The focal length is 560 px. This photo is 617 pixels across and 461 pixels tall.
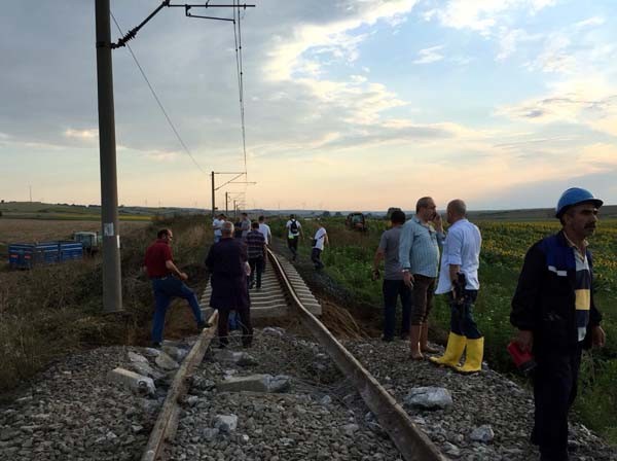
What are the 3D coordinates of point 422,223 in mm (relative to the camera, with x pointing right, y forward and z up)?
(1407, 6887, 83)

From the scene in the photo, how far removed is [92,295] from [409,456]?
1342 centimetres

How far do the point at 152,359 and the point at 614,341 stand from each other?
9.65 metres

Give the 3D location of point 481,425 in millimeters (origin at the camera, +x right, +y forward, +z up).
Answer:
(1413, 4535, -1589)

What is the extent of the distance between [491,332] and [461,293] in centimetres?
432

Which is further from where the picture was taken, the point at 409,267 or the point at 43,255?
the point at 43,255

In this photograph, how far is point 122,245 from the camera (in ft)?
94.2

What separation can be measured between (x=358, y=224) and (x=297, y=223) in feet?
69.6

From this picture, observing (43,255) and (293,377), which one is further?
(43,255)

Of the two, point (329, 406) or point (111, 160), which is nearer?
point (329, 406)

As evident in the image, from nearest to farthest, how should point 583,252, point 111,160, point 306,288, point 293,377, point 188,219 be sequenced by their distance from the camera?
point 583,252
point 293,377
point 111,160
point 306,288
point 188,219

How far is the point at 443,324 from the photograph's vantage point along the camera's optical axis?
11.3m

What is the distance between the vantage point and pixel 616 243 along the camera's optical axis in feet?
160

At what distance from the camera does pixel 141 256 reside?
2200cm

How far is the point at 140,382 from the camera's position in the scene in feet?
17.7

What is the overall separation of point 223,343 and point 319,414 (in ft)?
10.8

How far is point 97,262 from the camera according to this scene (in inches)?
832

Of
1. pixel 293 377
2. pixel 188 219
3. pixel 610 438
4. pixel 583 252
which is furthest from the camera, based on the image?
pixel 188 219

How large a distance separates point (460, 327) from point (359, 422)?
1.97m

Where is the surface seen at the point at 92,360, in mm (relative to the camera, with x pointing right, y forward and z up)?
(-2478, 6367, -1489)

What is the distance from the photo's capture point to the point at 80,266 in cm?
2181

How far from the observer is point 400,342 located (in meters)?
7.99

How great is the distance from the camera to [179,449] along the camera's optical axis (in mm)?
3949
